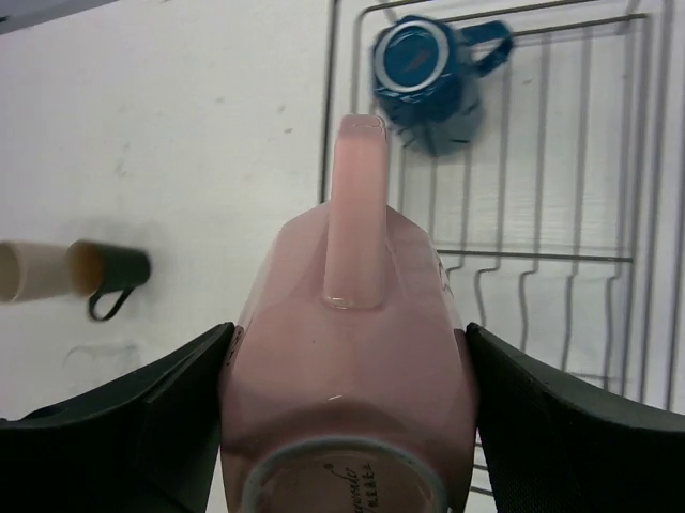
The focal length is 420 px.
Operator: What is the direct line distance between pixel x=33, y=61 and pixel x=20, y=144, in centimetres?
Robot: 12.9cm
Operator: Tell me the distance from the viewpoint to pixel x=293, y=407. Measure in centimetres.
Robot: 8.6cm
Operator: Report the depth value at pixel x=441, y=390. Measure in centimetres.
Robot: 9.4cm
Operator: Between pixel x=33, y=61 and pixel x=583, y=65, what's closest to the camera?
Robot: pixel x=583, y=65
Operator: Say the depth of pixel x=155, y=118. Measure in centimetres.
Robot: 54.3cm
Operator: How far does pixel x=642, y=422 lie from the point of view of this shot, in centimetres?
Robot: 6.0cm
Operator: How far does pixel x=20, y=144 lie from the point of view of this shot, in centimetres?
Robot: 65.2cm
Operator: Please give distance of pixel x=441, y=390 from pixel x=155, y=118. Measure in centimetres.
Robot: 57.0cm
